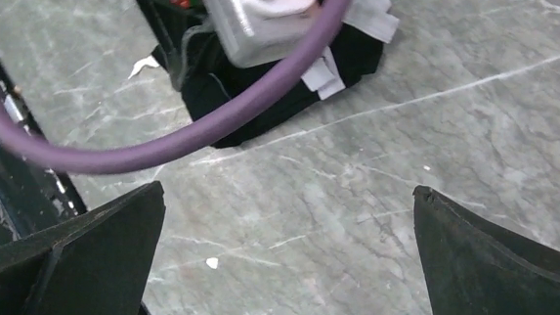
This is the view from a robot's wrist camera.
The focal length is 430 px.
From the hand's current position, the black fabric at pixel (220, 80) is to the left.
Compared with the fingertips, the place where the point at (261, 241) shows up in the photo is lower.
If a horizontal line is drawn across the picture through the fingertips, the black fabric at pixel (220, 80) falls above it.
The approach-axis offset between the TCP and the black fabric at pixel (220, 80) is 6 in.
